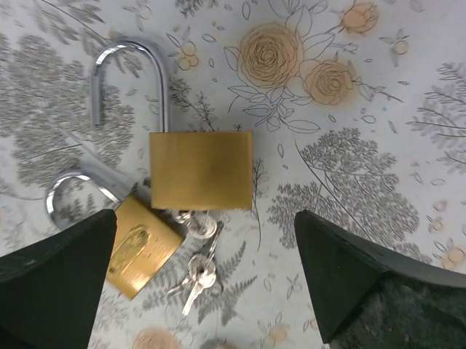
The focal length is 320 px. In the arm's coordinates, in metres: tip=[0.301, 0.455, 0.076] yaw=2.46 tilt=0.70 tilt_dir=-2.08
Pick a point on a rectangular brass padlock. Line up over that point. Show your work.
Rectangular brass padlock: pixel (200, 160)
Where the gripper would land: (217, 192)
Gap right in the picture ~ -0.011 m
Gap up in the picture ~ 0.021 m
Picture right, in the arm's axes = (cos(yaw), sin(yaw)) = (cos(2.46), sin(2.46)) = (-0.777, 0.630)
Picture up, in the arm's axes = (-sin(yaw), cos(yaw)) = (-0.630, -0.777)
Move = gap right * picture right + gap up * picture up = -0.011 * (-0.777, 0.630) + 0.021 * (-0.630, -0.777) = (-0.005, -0.023) m
Target = tip + move = (0.301, 0.455) + (-0.005, -0.023) = (0.296, 0.432) m
Distance to move = sqrt((-0.005)**2 + (-0.023)**2) = 0.024 m
Lined up already (within 0.02 m)? 0.024 >= 0.02, so no
